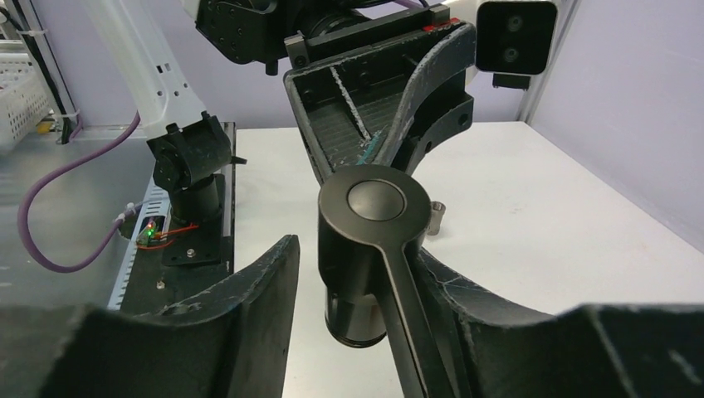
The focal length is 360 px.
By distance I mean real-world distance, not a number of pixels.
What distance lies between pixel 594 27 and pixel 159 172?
82.9cm

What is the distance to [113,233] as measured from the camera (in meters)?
0.472

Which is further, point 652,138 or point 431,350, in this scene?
point 652,138

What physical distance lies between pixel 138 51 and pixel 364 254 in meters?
0.405

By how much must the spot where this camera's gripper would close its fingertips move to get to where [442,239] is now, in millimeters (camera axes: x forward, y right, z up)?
(377, 136, -40)

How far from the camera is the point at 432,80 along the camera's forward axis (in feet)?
0.572

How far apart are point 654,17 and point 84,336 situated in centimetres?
85.1

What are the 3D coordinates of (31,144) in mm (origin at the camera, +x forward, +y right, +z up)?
(634, -568, 99)

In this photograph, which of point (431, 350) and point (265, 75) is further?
point (265, 75)

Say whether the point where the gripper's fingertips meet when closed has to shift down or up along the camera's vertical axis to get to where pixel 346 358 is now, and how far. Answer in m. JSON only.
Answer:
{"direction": "down", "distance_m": 0.147}

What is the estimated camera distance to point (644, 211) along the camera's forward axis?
0.629 metres

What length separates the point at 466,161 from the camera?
0.713 meters

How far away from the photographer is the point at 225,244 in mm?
478

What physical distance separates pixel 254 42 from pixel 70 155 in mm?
548

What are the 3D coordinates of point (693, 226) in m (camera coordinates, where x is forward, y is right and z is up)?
(0.574, 0.553, -0.043)

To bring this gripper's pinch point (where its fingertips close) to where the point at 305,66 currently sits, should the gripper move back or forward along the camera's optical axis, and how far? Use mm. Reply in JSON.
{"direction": "forward", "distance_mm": 27}

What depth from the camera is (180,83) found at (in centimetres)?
41.2

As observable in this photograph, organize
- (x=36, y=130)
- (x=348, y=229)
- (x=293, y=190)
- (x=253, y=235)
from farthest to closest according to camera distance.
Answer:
(x=36, y=130), (x=293, y=190), (x=253, y=235), (x=348, y=229)

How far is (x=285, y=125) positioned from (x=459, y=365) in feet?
2.560

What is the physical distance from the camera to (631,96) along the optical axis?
653 mm

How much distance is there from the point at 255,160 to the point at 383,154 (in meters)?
0.550

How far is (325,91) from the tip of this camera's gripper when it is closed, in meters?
0.076

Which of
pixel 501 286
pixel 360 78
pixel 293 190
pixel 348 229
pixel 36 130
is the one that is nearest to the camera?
pixel 348 229

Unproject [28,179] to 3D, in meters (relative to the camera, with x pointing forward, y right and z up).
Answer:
(0.557, -0.503, 0.033)

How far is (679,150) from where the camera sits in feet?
1.922

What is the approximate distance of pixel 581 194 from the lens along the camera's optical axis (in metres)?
0.653

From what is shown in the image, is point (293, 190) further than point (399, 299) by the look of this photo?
Yes
